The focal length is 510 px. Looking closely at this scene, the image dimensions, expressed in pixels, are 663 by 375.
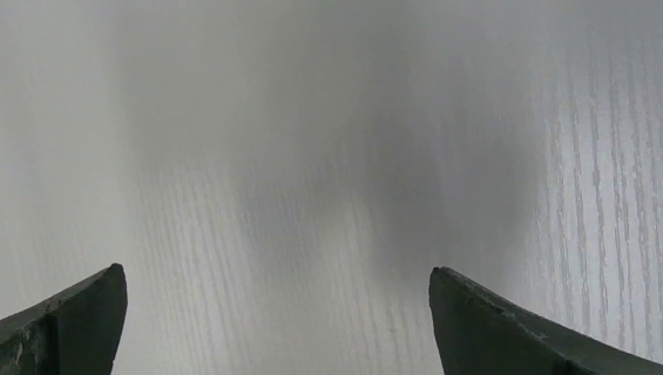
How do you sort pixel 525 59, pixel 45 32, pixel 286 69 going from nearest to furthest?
1. pixel 525 59
2. pixel 286 69
3. pixel 45 32

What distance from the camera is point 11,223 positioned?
0.235 meters

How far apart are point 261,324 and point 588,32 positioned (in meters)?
0.156

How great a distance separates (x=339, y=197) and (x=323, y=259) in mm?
25

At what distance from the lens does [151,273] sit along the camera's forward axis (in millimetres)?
217

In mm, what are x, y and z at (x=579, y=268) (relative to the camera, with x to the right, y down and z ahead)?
(81, 27, 173)

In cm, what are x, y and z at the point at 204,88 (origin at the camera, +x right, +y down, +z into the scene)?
(-5.0, -3.9, 19.9)

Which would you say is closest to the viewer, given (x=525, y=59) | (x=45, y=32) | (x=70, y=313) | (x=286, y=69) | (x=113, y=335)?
(x=70, y=313)

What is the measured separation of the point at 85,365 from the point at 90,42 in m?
0.150

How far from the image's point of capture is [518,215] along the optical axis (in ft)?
0.576

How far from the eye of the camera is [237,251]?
0.672 ft

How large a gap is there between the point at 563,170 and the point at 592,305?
46 mm

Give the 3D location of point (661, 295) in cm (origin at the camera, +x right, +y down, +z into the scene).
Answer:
(10.5, 3.5, 16.8)

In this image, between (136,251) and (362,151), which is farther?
(136,251)

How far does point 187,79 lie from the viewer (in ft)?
0.658

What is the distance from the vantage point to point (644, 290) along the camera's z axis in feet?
0.553

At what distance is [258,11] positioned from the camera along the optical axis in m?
0.190

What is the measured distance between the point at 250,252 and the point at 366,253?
0.048 metres

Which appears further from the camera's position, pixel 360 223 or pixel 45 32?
pixel 45 32

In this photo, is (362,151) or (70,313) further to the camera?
(362,151)

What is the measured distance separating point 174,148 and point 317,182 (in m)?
0.063

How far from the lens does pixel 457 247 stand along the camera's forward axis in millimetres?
182

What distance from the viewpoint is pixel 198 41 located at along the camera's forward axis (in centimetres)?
19.7
